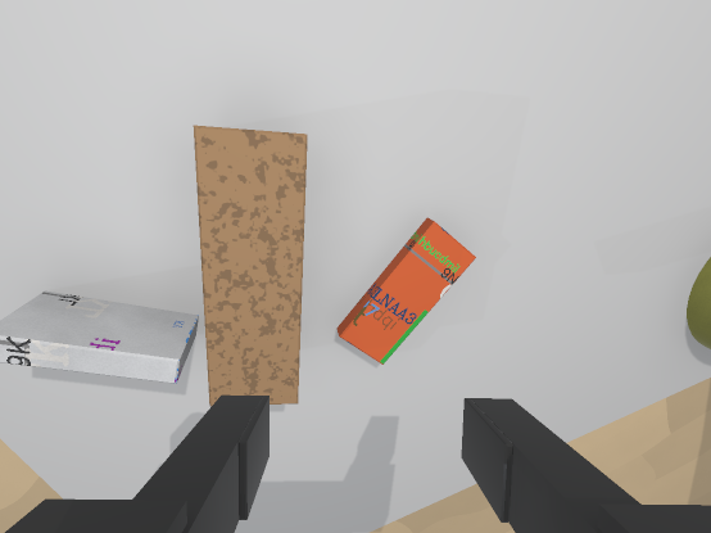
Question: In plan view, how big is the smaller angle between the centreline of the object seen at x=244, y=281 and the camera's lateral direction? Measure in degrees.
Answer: 85

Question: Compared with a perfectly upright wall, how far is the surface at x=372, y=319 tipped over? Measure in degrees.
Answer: 90

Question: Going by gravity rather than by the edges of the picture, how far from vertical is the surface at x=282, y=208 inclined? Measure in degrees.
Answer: 90

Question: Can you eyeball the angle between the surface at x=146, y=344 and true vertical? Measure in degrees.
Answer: 0

